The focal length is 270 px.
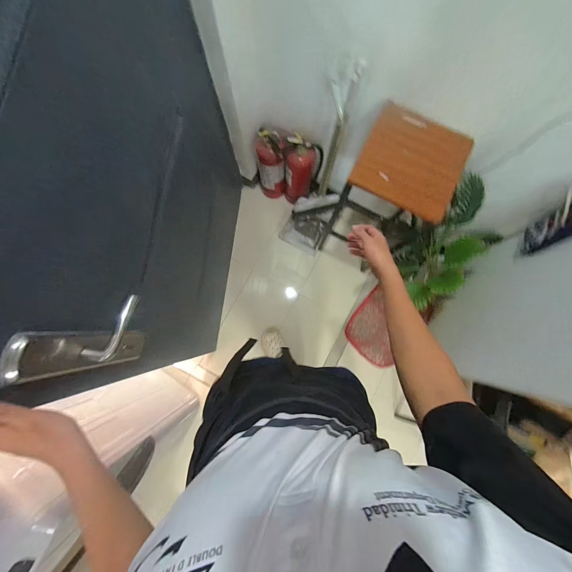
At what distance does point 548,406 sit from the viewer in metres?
0.751

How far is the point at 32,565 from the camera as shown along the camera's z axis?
48.8 centimetres

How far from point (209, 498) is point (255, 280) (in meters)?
1.324

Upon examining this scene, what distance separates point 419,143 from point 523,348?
0.859m

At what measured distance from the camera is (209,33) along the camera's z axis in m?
0.785

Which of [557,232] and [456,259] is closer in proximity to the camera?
[557,232]

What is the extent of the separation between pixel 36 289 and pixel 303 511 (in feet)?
1.590

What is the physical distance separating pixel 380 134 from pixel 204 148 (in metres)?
0.587

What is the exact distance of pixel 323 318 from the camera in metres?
1.499

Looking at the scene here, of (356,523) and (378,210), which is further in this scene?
(378,210)

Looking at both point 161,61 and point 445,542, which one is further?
point 161,61

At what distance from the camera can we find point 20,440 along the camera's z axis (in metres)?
0.337

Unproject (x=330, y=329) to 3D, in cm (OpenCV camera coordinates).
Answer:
(24.5, 24.1, 148.1)

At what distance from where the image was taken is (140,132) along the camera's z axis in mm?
601

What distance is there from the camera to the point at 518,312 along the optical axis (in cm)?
102.7

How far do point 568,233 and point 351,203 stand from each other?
92.1 cm

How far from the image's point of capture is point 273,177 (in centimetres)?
140.2

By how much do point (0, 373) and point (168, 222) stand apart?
0.503 meters

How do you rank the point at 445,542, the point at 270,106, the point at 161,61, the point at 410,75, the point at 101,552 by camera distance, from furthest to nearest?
the point at 270,106, the point at 410,75, the point at 161,61, the point at 101,552, the point at 445,542

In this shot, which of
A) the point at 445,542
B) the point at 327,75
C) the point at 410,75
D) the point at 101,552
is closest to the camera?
the point at 445,542

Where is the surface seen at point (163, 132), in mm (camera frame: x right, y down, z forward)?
(-307, -384, 677)

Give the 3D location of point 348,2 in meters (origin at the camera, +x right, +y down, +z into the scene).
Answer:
(0.176, -0.793, 0.755)

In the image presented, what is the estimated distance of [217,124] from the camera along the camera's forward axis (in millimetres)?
1048
